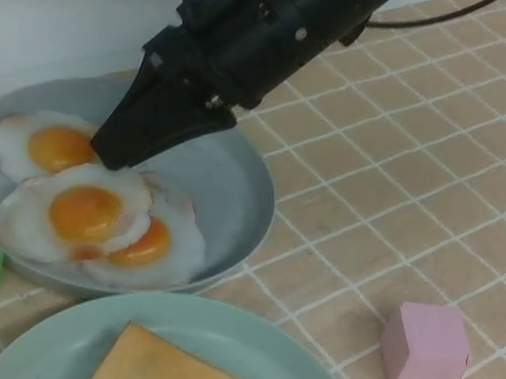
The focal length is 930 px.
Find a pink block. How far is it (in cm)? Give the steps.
Location: (425, 337)
Opposite edges: (381, 349), (468, 349)
Span in the image = 468 - 381 = 87 px
Physical span ≈ 4.6 cm
Distance from the camera = focal length * physical span / span in the image = 930 * 4.6 / 87 = 49.2 cm
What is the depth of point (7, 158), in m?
0.553
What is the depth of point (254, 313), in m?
0.522
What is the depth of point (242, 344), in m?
0.489
